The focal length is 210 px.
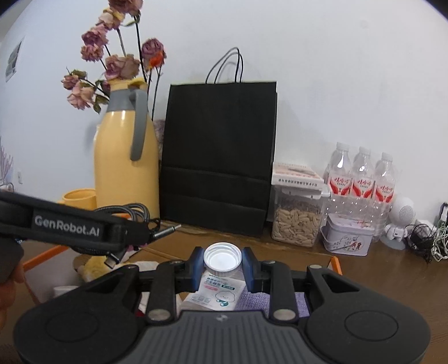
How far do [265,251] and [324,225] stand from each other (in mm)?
232

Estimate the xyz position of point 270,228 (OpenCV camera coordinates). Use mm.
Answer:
(110, 109, 485)

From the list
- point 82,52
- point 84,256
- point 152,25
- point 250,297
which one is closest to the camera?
point 250,297

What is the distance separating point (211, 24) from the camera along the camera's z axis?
1.647ft

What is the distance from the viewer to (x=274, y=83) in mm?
378

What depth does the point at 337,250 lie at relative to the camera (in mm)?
382

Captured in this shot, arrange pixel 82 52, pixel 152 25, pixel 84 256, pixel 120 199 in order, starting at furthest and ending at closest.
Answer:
1. pixel 152 25
2. pixel 82 52
3. pixel 120 199
4. pixel 84 256

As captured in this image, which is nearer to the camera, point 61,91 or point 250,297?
point 250,297

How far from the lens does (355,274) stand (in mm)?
310

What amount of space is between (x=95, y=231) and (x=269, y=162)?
0.357 meters

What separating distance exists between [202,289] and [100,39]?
534 millimetres

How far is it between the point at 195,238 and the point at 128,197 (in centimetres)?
16.1

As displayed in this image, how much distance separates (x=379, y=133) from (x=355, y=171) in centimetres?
13.3

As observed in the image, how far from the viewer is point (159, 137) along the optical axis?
0.498 m

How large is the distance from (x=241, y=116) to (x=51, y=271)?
42.1 centimetres

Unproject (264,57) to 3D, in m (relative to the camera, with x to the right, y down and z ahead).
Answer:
(0.105, -0.330, 0.485)

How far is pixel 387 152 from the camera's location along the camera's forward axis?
43.3 cm

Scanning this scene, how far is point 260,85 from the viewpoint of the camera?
1.290 ft

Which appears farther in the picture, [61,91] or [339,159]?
[61,91]

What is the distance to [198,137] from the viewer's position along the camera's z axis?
46.3 centimetres

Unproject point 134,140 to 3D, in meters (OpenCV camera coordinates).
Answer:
(-0.150, -0.073, 0.331)

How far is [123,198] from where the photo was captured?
36.7 cm

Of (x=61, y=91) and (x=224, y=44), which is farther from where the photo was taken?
(x=61, y=91)
